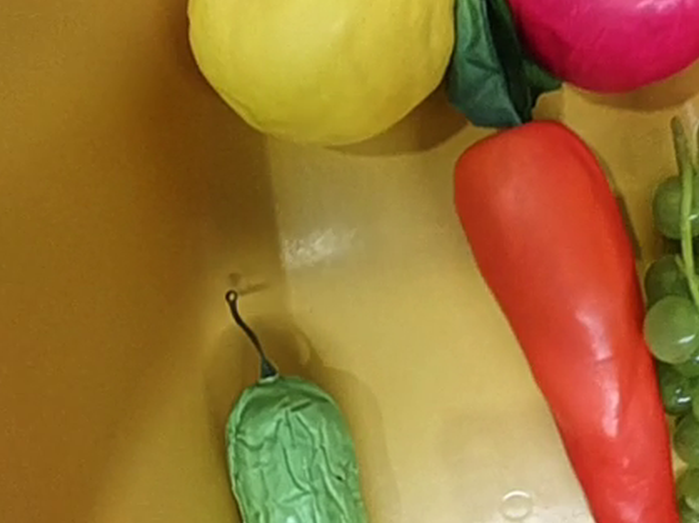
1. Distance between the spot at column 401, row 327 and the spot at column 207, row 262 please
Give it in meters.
0.068 meters
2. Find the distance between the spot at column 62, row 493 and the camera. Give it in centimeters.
11.4 centimeters
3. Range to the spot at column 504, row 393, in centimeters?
18.2 centimeters
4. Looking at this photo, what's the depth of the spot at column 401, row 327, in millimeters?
188 millimeters
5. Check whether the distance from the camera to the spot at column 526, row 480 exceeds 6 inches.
yes
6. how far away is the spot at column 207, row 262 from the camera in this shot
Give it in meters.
0.188 meters
